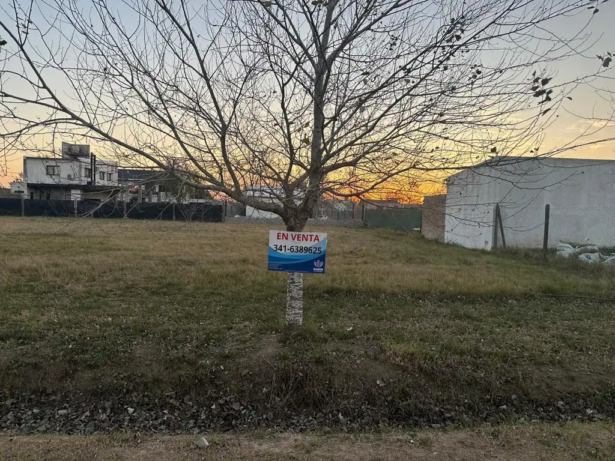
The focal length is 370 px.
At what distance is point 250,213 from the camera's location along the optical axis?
706 centimetres

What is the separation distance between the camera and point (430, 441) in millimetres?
2682

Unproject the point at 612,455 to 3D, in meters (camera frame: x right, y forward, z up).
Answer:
(2.05, 2.49, -1.52)

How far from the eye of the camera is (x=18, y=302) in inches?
203

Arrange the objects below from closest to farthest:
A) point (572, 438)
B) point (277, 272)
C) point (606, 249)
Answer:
point (572, 438), point (277, 272), point (606, 249)

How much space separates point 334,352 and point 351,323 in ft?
3.09

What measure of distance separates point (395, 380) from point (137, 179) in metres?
3.09

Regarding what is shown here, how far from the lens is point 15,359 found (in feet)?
11.8

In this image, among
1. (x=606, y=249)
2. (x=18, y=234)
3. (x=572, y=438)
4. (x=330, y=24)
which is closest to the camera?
(x=572, y=438)

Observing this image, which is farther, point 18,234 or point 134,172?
point 18,234

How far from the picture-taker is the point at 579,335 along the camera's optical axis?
176 inches

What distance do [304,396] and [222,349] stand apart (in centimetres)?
105

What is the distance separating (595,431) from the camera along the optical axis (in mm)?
2779

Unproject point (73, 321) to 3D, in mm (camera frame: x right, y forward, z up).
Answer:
(-2856, 4508, -1111)

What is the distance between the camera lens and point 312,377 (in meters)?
3.49

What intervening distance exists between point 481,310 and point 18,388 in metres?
5.57

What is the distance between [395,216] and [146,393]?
299 cm

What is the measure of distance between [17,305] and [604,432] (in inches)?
258

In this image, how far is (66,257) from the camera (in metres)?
8.84

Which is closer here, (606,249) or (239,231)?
(606,249)

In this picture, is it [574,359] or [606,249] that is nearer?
[574,359]

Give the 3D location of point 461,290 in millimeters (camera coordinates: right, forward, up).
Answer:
(2574, 6168, -998)

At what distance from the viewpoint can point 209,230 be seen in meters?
18.4
